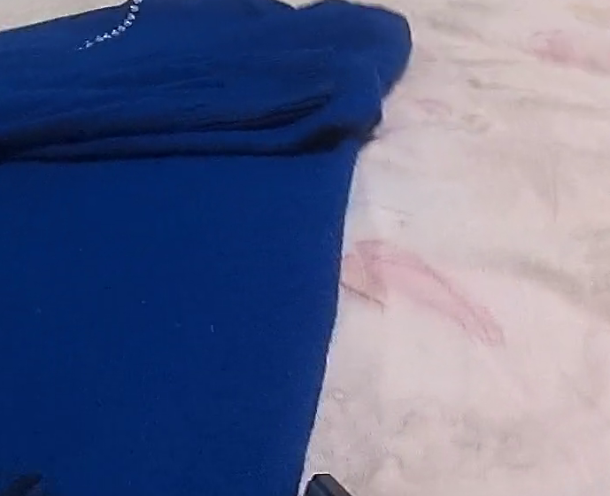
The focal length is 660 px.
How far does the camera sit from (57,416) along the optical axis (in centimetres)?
16.2

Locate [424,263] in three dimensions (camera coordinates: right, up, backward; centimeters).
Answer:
(4.0, -0.4, -21.6)

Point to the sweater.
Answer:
[4, 290]

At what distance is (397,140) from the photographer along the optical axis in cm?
27.4

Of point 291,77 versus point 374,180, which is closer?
point 374,180

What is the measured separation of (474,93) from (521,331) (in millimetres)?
154

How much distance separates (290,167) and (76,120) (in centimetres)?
9.7

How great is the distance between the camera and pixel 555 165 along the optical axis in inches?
10.20

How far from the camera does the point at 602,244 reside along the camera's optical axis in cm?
22.1

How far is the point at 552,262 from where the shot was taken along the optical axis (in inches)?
8.44

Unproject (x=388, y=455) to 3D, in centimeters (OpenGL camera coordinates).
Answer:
(2.2, -5.1, -16.0)

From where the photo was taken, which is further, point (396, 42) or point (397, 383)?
point (396, 42)

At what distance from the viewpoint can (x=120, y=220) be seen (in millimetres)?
229

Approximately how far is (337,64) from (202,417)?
192mm

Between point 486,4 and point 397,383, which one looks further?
point 486,4

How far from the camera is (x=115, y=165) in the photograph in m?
0.26

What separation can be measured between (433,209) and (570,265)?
0.05 metres

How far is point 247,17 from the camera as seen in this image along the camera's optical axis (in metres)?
0.37

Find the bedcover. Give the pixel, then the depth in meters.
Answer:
(582,183), 0.250 meters
